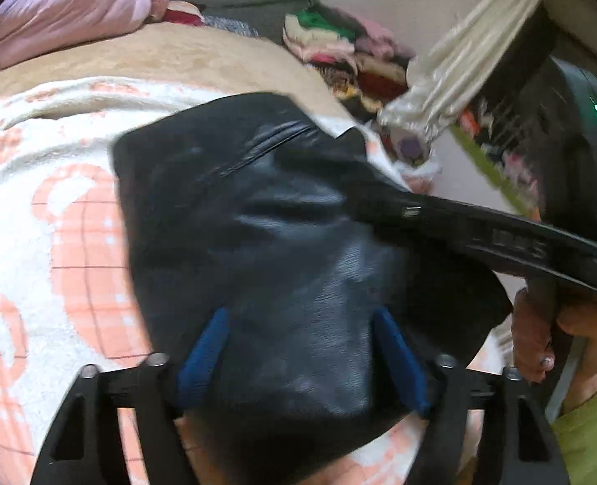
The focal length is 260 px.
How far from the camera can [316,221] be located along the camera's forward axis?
0.456ft

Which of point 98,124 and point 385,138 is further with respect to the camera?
point 385,138

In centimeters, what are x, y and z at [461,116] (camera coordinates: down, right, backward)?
(-96.2, 123.5, -147.5)

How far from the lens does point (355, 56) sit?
1.277 m

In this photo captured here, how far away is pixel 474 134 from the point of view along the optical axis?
1.498m

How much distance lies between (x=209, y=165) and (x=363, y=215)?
10.2 centimetres

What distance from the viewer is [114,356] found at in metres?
0.143

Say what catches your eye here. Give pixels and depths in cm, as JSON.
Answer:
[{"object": "pale cloth", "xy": [458, 69], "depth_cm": 119.6}, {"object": "black leather garment", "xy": [259, 239], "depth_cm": 13.5}]

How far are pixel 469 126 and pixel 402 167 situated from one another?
32.53 inches

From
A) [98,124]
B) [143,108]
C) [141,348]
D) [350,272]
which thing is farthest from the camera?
[143,108]

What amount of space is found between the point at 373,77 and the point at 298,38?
548 mm

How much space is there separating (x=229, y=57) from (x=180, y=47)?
186 mm

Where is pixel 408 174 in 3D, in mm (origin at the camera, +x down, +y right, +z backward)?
(-404, 649, -1380)

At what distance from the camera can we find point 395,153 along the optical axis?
1.405 m

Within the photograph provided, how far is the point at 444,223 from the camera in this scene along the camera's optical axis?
0.101m

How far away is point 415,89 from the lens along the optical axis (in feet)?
4.770

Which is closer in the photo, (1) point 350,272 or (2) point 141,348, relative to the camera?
(1) point 350,272

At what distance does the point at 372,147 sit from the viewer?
0.662m
